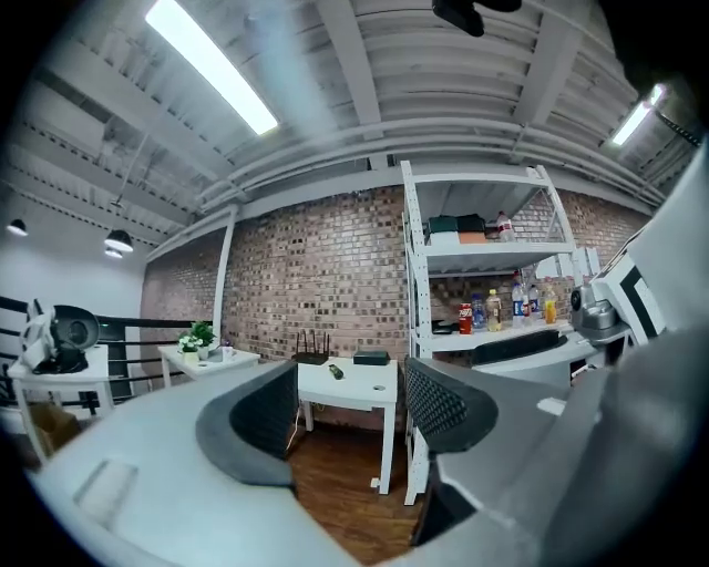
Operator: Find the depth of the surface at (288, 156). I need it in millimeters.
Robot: 1609
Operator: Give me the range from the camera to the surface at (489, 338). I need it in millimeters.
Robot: 568
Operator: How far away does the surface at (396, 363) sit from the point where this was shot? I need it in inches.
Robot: 44.5
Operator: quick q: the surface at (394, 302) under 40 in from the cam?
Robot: no
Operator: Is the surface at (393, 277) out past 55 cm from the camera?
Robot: yes
